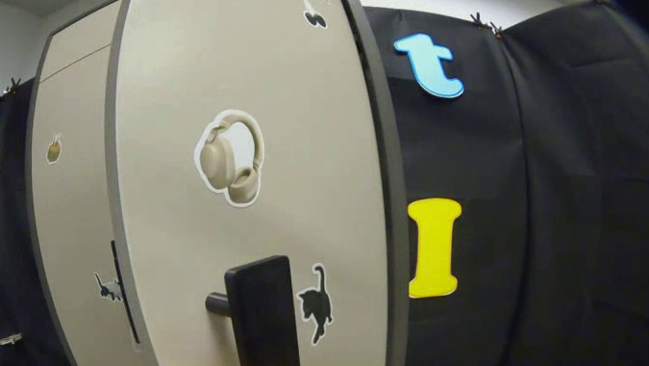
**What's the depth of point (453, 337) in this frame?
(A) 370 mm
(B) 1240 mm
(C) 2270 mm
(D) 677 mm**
D

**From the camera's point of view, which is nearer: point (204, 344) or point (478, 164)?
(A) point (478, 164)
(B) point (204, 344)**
B

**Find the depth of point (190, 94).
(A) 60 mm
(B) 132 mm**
B

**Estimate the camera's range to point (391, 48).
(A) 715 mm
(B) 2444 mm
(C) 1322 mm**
A

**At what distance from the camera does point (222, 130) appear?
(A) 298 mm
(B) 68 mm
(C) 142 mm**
C

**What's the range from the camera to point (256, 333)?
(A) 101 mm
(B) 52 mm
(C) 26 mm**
A

